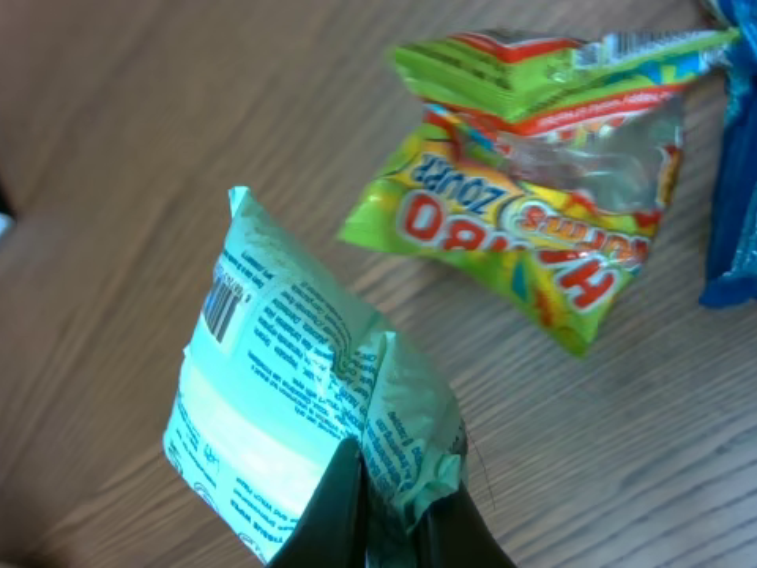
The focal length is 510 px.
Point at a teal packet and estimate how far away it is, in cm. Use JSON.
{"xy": [303, 377], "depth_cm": 10.0}
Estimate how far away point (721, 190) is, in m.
0.197
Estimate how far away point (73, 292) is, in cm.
39.2
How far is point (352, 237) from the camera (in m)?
0.231
